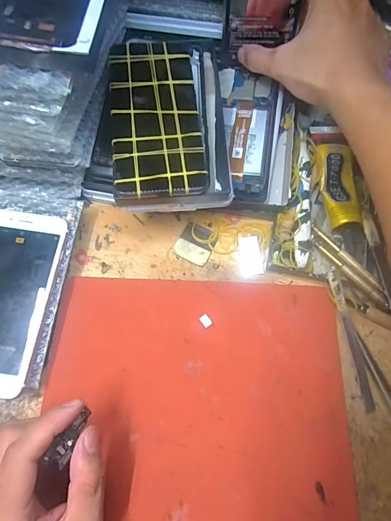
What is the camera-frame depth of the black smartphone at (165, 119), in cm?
30.6
